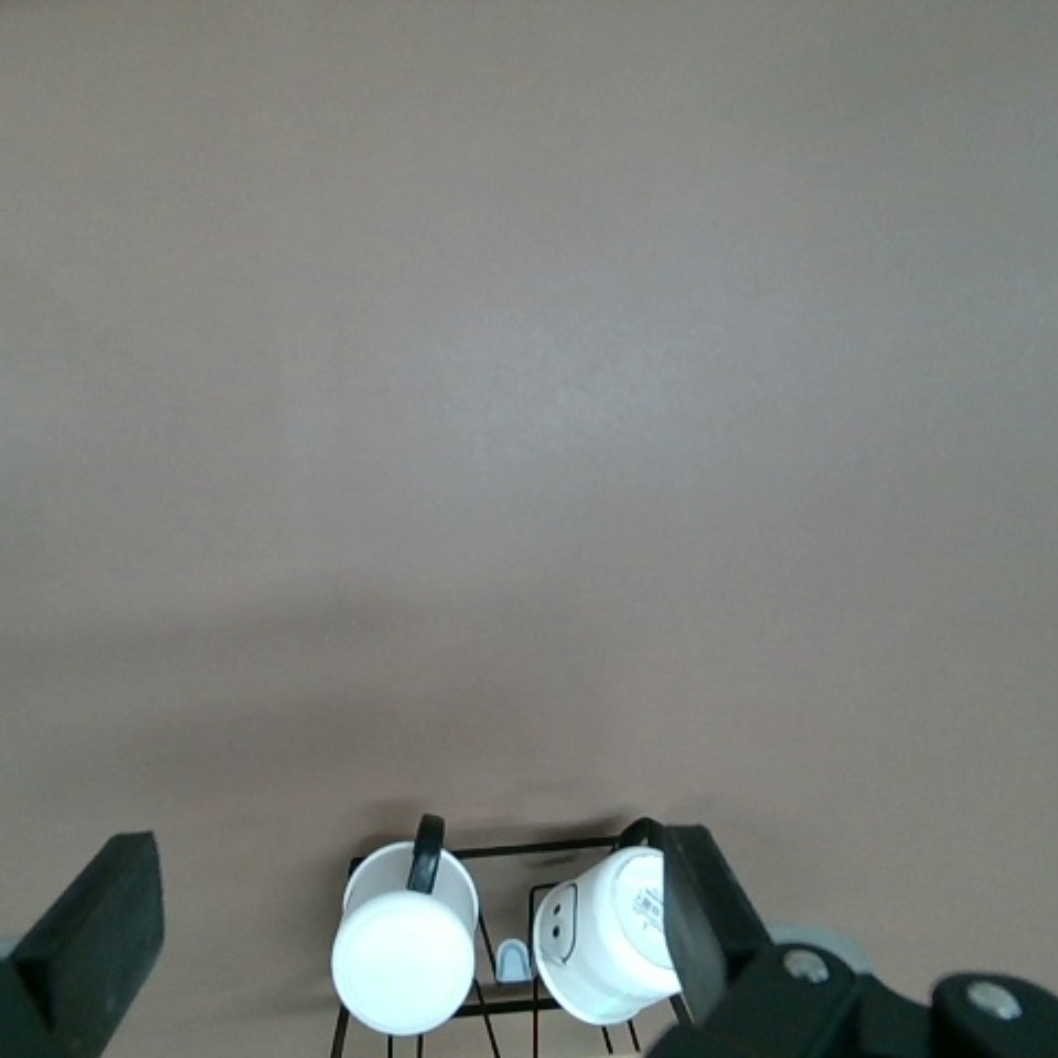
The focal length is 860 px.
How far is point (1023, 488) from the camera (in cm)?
65.5
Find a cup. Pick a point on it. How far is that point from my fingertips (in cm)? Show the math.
Where the fingertips would meet: at (414, 843), depth ≈ 16.4 cm
Cup: at (404, 946), depth ≈ 49.8 cm
Forward = object depth − fingertip depth = 49.8 − 16.4 = 33.4 cm
Right of the fingertips ≈ -2.8 cm
Down from the fingertips ≈ 18.3 cm
Straight-line distance = √(forward² + right² + down²) = √(33.4² + (-2.8)² + 18.3²) = 38.2 cm
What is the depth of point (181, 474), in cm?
63.8
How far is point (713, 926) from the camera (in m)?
0.117
